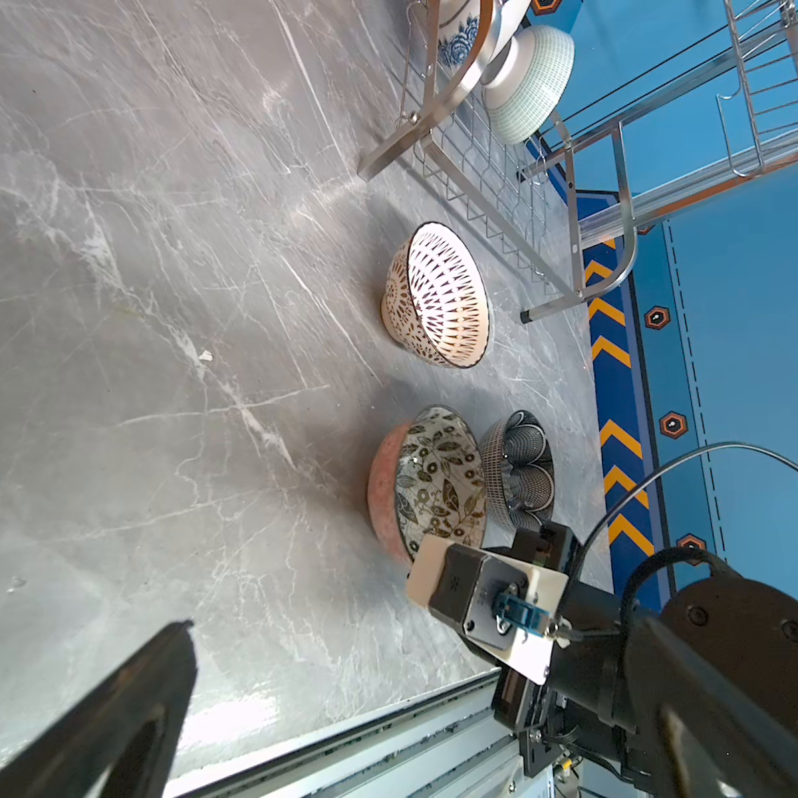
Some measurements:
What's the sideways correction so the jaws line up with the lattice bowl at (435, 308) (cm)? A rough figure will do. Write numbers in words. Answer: Right: two centimetres.
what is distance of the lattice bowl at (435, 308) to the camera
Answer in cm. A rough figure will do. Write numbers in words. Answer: Forty-one centimetres.
